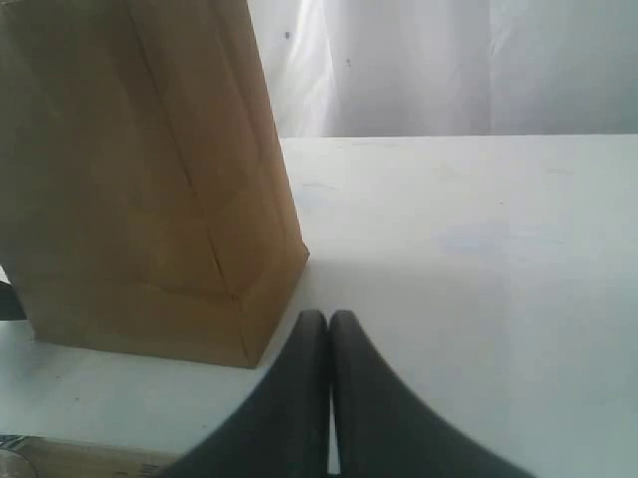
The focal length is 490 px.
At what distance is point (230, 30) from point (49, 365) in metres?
0.276

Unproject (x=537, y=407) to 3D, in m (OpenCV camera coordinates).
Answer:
(0.134, 0.116, 0.303)

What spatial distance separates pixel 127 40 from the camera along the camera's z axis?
0.237 meters

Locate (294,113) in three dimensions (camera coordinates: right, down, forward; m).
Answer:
(-0.040, -0.179, 0.838)

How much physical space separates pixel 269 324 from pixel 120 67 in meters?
0.212

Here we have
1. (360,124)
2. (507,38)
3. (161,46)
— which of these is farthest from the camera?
(360,124)

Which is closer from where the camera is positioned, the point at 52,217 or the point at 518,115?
the point at 52,217

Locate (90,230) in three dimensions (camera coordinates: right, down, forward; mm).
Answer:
(-146, 8, 316)

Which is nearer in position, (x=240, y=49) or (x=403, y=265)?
(x=240, y=49)

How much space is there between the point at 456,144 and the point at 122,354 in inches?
18.70

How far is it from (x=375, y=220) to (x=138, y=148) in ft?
0.954

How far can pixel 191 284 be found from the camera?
0.312 meters

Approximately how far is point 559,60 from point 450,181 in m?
0.245

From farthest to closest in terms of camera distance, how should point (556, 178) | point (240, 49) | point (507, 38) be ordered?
1. point (507, 38)
2. point (556, 178)
3. point (240, 49)

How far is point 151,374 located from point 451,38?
57.4 cm

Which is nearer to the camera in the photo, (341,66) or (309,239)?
(309,239)

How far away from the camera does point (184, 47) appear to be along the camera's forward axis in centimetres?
26.7

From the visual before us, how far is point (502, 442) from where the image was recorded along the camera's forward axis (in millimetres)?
286

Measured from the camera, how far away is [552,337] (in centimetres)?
35.1

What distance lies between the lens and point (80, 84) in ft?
0.834

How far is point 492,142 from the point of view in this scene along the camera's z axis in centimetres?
64.7

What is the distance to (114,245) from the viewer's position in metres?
0.318

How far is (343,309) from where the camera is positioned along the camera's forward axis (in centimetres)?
39.4
